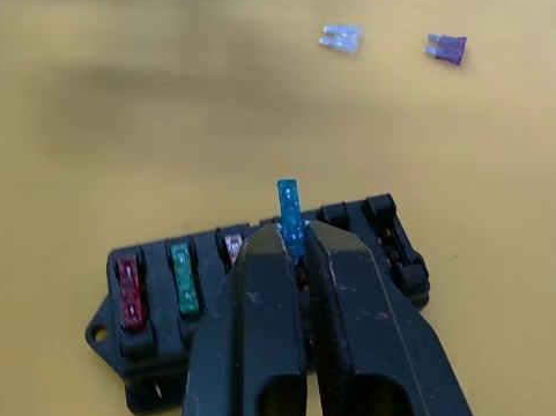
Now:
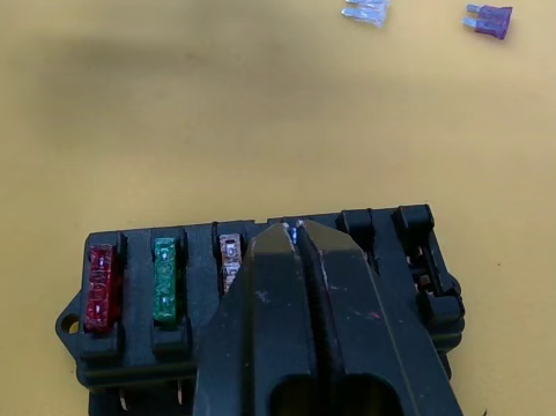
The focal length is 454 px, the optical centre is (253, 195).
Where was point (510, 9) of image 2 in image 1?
[464, 39]
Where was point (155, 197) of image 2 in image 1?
[156, 204]
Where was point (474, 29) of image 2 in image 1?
[434, 56]
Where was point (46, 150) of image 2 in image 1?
[58, 165]
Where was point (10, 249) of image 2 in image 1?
[29, 251]
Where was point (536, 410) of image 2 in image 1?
[488, 378]
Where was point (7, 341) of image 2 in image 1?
[29, 331]
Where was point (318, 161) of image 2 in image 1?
[299, 171]
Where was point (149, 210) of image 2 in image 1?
[152, 216]
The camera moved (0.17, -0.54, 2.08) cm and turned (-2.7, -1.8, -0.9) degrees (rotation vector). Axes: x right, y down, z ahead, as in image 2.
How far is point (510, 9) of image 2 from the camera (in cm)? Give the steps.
Same point in image 1: (464, 39)
Lens distortion: small
Without the rotation = (464, 39) rotated by (2.7, 1.8, 0.9) degrees = (488, 16)
Shift in x = 488 - 510 = -22 px
Pixels from centre = 488 - 253 = 235 px
Depth = (focal length × move right - pixels from centre × move ahead) / shift = (454 × 0.17 - 235 × 2.08) / (-22) = (77.18 - 488.8) / (-22) = -411.62 / (-22) = 18.7 cm
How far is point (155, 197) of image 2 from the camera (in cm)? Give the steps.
Same point in image 1: (156, 204)
Lens distortion: small
Without the rotation = (156, 204) rotated by (2.7, 1.8, 0.9) degrees = (171, 181)
Shift in x = 171 - 155 = 16 px
Pixels from centre = 171 - 253 = -82 px
Depth = (focal length × move right - pixels from centre × move ahead) / shift = (454 × 0.17 - (-82) × 2.08) / 16 = (77.18 - (-170.56)) / 16 = 247.74 / 16 = 15.5 cm
